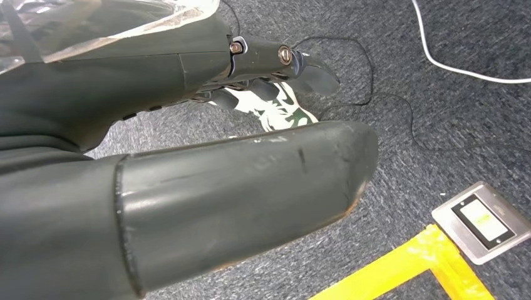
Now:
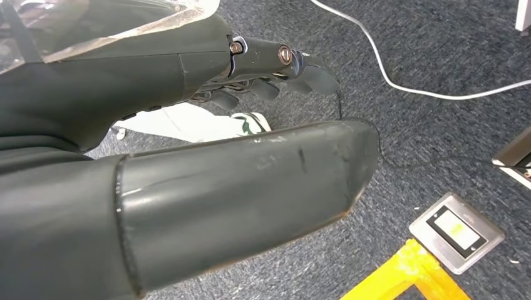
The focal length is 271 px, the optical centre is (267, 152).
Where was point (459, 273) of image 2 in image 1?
[480, 263]
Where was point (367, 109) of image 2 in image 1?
[401, 86]
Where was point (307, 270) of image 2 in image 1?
[319, 244]
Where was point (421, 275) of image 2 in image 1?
[438, 261]
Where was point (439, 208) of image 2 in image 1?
[467, 196]
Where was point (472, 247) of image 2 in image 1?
[498, 239]
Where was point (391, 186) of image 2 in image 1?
[418, 169]
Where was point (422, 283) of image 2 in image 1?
[438, 268]
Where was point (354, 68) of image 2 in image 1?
[393, 40]
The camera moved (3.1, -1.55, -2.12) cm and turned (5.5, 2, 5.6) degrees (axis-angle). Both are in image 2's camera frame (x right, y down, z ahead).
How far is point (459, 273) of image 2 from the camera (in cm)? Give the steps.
Same point in image 1: (480, 263)
Lens distortion: small
Corrected for the turn = (480, 263) rotated by (-5.5, -2, -5.6) degrees = (484, 269)
Parallax in x = 484 - 459 = 25 px
Pixels from centre = 484 - 267 = 217 px
Depth = (focal length * move right - pixels from centre * move ahead) / parallax = (271 * 3.1 - 217 * (-2.12)) / 25 = (840.1 - (-460.04)) / 25 = 1300.14 / 25 = 52.0 cm
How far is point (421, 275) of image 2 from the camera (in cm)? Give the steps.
Same point in image 1: (438, 261)
Lens distortion: small
Corrected for the turn = (438, 261) rotated by (-5.5, -2, -5.6) degrees = (443, 272)
Parallax in x = 443 - 421 = 22 px
Pixels from centre = 443 - 267 = 176 px
Depth = (focal length * move right - pixels from centre * move ahead) / parallax = (271 * 3.1 - 176 * (-2.12)) / 22 = (840.1 - (-373.12)) / 22 = 1213.22 / 22 = 55.1 cm
